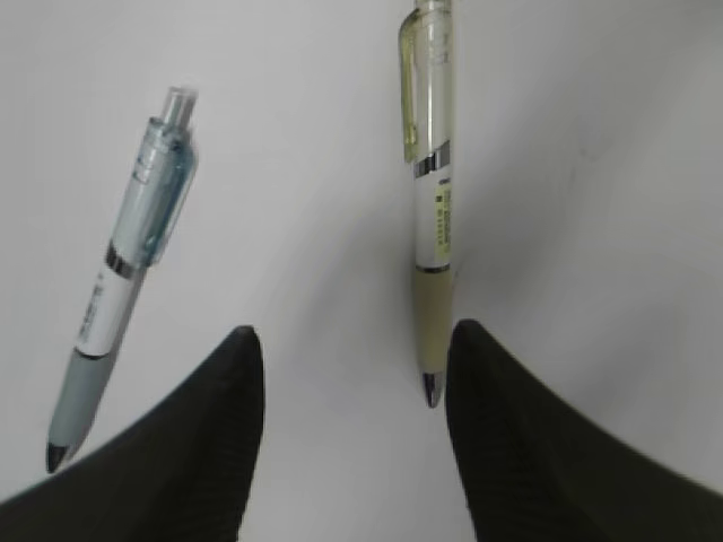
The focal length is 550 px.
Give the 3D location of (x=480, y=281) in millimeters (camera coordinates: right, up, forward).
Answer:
(41, -11, 193)

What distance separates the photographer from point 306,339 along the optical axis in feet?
0.650

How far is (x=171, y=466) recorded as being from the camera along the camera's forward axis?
70 mm

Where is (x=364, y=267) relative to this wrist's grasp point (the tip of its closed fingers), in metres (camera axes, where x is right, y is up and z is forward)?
(0.001, 0.020, 0.069)

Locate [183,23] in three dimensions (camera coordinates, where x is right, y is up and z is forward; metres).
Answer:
(-0.054, 0.068, 0.167)

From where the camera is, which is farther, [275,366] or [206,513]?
[275,366]

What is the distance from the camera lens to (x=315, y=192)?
18.2cm

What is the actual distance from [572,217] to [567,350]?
5.0 cm

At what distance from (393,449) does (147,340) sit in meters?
0.100

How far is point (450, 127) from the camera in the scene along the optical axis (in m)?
0.175

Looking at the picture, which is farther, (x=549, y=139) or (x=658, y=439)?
(x=658, y=439)

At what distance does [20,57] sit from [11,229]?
56 mm

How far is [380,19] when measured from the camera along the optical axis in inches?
6.57

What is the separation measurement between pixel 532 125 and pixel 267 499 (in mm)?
171

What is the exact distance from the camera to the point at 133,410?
0.206 metres

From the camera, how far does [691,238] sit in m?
0.189

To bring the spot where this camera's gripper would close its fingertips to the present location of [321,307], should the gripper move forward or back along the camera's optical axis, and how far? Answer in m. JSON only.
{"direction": "forward", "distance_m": 0.073}

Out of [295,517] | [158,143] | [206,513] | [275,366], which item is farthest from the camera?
[295,517]

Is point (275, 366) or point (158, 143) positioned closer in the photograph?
point (158, 143)

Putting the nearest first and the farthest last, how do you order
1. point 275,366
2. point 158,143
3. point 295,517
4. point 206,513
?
1. point 206,513
2. point 158,143
3. point 275,366
4. point 295,517

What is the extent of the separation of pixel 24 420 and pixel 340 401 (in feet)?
0.384

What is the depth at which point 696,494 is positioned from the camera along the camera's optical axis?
63 millimetres

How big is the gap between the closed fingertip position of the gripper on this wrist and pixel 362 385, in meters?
0.087

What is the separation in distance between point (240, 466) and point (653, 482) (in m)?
0.067

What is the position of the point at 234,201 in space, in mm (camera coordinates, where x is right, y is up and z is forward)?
(-43, 16, 183)

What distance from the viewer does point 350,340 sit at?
7.81 inches

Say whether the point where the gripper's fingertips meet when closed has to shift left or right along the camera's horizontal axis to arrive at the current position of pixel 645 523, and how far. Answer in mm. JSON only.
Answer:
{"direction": "right", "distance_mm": 30}
